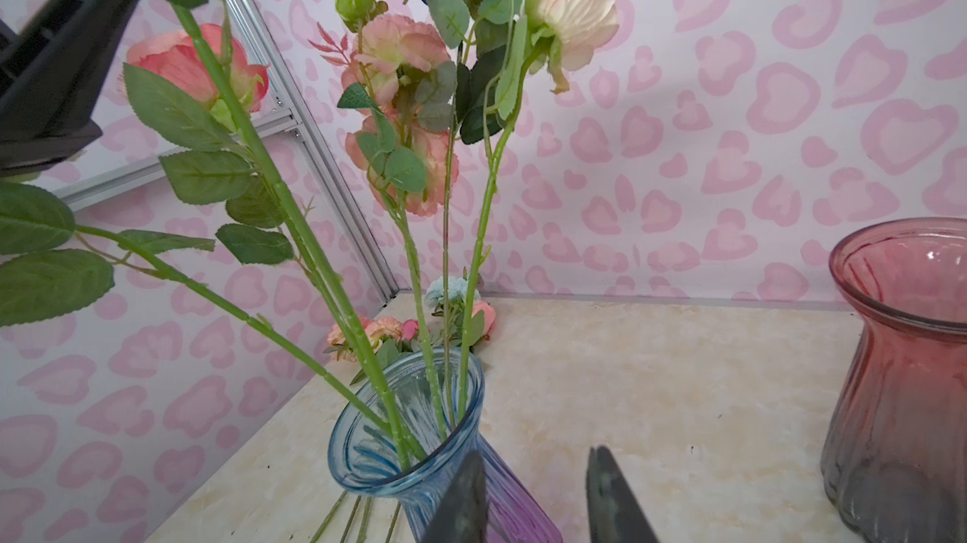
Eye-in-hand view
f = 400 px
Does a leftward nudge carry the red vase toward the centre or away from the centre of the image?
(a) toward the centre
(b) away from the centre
a
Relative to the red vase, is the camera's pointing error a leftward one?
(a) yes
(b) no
a
